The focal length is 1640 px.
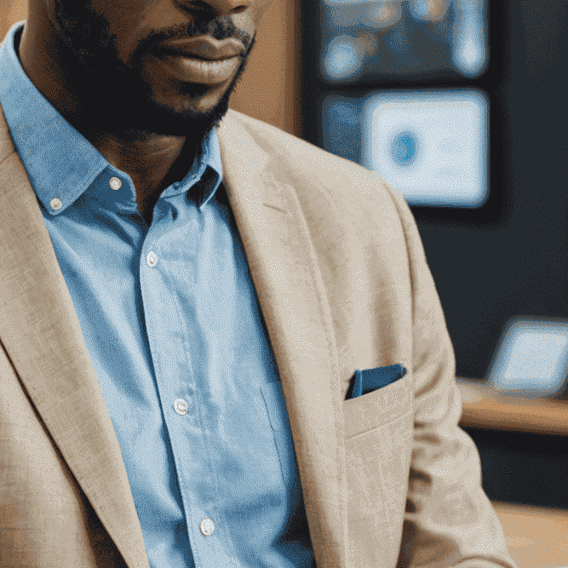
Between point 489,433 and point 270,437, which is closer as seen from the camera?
point 270,437

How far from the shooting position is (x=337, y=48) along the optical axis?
764 centimetres

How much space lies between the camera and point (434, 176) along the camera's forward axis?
7.27 metres

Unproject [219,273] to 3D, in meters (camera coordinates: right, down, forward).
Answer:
(-0.07, -0.01, 1.73)

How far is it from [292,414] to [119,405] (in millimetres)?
182

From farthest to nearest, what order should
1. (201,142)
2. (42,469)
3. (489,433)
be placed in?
1. (489,433)
2. (201,142)
3. (42,469)

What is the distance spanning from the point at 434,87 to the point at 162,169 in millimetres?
5617

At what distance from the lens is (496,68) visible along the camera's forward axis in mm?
7042

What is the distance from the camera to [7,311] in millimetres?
1526

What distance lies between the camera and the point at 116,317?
5.36 feet

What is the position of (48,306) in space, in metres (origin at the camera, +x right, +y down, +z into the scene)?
(-0.22, 0.02, 1.54)

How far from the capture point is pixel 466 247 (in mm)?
7227

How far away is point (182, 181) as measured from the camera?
5.62ft

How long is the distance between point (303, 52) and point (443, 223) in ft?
3.98

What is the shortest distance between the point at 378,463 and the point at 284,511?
12cm

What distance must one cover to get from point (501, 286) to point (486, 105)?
2.57ft

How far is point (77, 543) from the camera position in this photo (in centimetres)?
146

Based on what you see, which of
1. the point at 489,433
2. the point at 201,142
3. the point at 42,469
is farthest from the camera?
the point at 489,433

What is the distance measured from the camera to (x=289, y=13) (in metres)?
7.92

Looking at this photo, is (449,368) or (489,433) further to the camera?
(489,433)

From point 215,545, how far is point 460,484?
36 cm

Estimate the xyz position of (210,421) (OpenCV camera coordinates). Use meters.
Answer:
(-0.07, 0.14, 1.63)

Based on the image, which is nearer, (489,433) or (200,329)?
(200,329)
